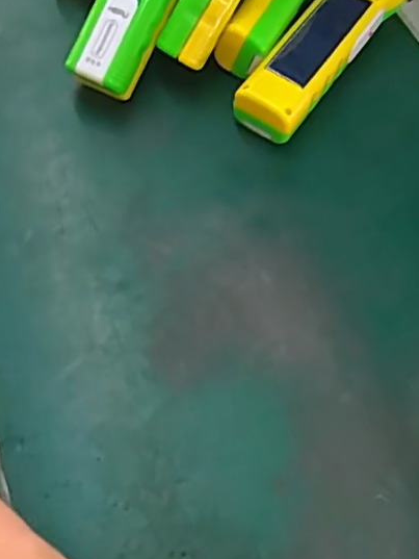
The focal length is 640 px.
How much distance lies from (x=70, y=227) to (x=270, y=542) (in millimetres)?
192

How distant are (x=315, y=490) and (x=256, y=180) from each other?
0.577ft

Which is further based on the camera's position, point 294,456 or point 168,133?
point 168,133

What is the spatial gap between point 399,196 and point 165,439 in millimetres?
198

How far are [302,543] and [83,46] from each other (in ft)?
0.96

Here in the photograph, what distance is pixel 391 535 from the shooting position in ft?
1.01

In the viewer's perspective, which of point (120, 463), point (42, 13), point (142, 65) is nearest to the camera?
point (120, 463)

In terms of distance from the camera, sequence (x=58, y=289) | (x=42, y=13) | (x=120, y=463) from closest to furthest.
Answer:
(x=120, y=463) → (x=58, y=289) → (x=42, y=13)

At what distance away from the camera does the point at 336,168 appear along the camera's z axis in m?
0.39

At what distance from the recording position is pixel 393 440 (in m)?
0.33

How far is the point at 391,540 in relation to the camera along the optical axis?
307 millimetres

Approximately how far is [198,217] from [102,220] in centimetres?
5.5

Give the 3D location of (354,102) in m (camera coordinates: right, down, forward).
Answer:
(0.096, -0.117, 0.411)

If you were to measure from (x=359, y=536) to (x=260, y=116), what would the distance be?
0.23 meters

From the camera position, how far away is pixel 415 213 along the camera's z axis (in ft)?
1.25

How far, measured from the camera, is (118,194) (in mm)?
377

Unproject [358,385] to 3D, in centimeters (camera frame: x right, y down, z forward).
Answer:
(7.6, 5.3, 33.4)

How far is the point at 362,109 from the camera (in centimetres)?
41.0

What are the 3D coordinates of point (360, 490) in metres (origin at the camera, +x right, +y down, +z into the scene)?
(0.071, 0.098, 0.316)

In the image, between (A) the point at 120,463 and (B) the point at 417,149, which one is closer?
(A) the point at 120,463

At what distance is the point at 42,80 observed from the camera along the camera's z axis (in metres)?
0.41

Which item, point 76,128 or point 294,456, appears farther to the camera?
point 76,128

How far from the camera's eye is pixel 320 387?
33.4 cm
